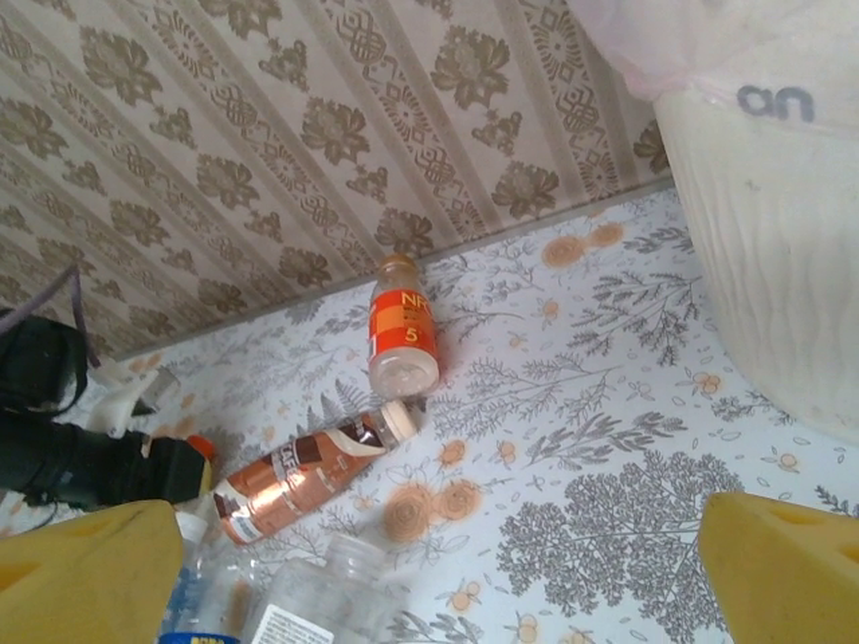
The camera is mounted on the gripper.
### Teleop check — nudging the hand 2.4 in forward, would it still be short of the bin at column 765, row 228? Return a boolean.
True

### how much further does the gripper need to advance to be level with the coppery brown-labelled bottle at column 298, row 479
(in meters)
About 0.241 m.

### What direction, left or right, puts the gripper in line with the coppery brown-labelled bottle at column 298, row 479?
Left.

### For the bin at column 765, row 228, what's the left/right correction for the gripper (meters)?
Right: 0.128 m.

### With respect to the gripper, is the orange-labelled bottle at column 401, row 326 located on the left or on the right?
Left.

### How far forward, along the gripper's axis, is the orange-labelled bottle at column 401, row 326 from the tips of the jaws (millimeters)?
About 324 mm.

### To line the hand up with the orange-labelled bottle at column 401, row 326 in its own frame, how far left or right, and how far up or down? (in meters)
Left: 0.025 m; down: 0.117 m.

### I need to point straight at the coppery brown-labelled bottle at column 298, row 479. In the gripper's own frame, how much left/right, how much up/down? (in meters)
Left: 0.102 m; down: 0.206 m.

